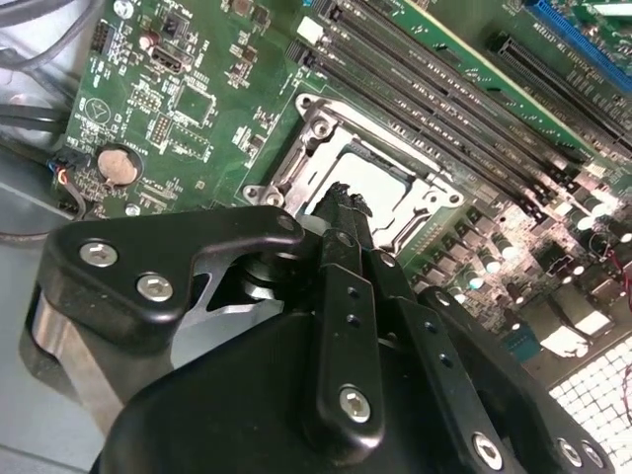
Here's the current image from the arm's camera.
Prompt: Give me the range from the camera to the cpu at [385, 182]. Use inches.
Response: 7.8 inches.

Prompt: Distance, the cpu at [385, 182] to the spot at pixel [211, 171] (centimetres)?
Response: 9.1 centimetres.

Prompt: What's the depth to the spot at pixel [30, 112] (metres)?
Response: 0.201 metres.

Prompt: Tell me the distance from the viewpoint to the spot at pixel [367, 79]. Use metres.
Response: 0.178 metres.

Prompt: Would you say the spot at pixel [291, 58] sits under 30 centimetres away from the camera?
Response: Yes.

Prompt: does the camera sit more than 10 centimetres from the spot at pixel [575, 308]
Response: Yes.

